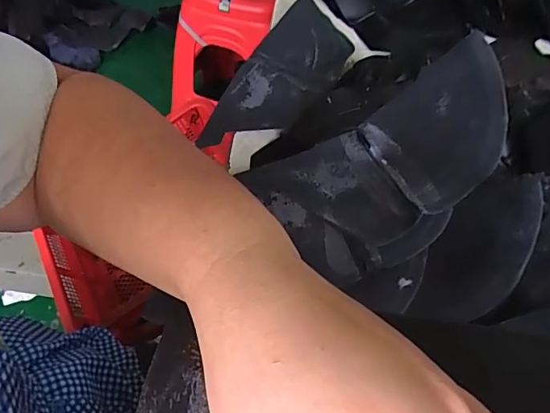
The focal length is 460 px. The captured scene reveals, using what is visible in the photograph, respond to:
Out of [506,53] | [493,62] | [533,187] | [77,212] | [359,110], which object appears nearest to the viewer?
[77,212]

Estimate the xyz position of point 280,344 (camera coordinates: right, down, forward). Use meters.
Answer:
(0.001, 0.040, 0.137)

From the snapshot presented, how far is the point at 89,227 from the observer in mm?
224

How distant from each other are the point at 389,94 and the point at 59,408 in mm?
423

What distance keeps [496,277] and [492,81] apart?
169mm

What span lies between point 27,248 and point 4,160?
0.83 m

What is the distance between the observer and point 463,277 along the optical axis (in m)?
0.41

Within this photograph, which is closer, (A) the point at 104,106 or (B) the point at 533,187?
(A) the point at 104,106

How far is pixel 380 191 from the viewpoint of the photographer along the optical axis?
44.8 centimetres

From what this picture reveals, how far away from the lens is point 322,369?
133mm

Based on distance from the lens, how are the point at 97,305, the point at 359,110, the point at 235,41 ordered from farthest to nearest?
the point at 235,41 → the point at 97,305 → the point at 359,110

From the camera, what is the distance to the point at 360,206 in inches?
17.45

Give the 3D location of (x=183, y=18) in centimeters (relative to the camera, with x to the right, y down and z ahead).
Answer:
(-26.4, -54.1, 128.3)

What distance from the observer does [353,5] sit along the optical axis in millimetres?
665

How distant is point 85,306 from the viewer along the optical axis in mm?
749

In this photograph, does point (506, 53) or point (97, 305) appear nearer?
point (506, 53)

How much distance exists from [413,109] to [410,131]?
0.069 ft

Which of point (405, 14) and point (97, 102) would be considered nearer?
point (97, 102)

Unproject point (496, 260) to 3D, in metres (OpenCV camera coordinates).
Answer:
(0.174, 0.042, 0.394)

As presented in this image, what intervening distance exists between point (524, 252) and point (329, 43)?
353 mm

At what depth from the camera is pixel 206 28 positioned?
129.7 centimetres

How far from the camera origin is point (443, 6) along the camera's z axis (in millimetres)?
656

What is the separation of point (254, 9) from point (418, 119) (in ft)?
3.02
